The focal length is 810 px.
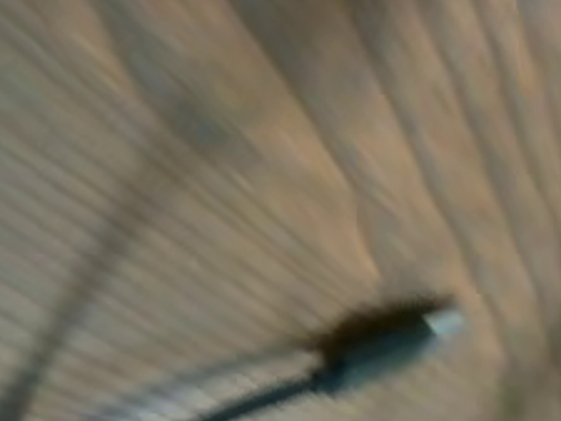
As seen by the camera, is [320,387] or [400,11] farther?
[320,387]

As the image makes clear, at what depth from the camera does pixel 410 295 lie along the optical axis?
198mm

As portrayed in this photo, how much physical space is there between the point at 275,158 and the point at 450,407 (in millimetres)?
128

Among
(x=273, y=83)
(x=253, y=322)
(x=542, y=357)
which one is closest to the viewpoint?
(x=273, y=83)

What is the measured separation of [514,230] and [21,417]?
4.85 inches

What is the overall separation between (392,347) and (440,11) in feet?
0.295

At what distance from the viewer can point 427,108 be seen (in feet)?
0.531

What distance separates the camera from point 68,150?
0.129 m

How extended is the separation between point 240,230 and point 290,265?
1.8 centimetres

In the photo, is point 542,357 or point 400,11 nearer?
point 400,11

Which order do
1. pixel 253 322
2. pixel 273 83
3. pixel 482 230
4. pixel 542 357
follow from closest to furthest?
pixel 273 83 < pixel 253 322 < pixel 482 230 < pixel 542 357

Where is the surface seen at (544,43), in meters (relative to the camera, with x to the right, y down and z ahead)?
(0.056, -0.036, 0.169)

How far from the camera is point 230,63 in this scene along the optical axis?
0.134 metres

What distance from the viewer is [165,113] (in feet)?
0.437

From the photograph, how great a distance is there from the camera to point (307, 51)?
13.9cm

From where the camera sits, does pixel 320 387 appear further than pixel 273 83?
Yes

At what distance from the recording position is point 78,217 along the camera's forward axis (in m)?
0.137

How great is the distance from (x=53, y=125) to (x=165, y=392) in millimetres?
71

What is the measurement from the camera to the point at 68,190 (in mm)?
133

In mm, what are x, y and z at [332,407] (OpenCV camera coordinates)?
(14, 51, 210)

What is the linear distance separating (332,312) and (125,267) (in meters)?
0.056

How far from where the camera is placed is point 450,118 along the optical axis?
16.7 cm

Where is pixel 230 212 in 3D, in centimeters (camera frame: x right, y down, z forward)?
(-0.9, 0.1, 15.2)
